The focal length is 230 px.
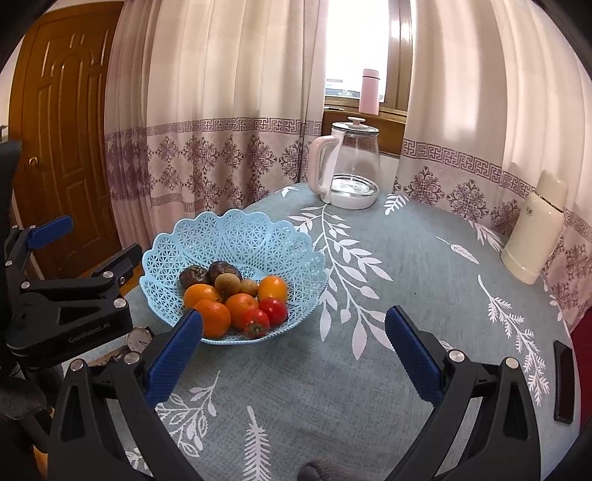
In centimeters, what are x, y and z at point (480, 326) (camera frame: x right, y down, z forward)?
(27.2, 12.0, 23.2)

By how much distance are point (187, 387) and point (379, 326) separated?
226mm

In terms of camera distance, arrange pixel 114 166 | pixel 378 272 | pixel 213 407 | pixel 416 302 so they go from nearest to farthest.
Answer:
pixel 213 407 < pixel 416 302 < pixel 378 272 < pixel 114 166

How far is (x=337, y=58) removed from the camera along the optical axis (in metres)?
0.671

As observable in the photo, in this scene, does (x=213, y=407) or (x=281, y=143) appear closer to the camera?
(x=213, y=407)

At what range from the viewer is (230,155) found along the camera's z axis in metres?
0.795

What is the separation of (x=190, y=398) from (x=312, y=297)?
168mm

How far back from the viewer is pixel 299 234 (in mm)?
317

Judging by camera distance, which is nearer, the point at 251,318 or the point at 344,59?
the point at 251,318

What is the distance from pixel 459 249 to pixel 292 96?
0.636 m

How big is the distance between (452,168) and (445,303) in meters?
0.474

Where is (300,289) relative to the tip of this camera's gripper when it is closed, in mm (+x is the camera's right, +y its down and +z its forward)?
(7, 19, 147)

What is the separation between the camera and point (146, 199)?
4.075ft

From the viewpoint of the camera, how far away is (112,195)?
3.790 ft

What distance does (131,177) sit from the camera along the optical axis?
3.675ft

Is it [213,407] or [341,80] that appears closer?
[213,407]

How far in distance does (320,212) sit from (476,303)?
35.5 cm

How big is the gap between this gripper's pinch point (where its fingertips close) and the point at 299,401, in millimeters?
115

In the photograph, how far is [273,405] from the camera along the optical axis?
16.8cm

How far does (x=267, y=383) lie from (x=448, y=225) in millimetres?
532

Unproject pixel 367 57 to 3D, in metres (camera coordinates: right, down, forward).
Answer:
(0.281, -0.711, 0.618)

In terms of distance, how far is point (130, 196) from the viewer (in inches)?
45.84

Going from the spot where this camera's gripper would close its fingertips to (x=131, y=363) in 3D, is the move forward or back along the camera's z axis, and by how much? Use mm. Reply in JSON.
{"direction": "back", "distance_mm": 71}

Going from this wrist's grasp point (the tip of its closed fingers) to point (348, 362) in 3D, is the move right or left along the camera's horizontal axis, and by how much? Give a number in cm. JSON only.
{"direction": "right", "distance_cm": 5.6}

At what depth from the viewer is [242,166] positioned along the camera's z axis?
802 millimetres

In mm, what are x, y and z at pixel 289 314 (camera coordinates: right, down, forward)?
(-5, 77, 244)

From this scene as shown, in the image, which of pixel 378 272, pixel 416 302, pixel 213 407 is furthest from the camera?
pixel 378 272
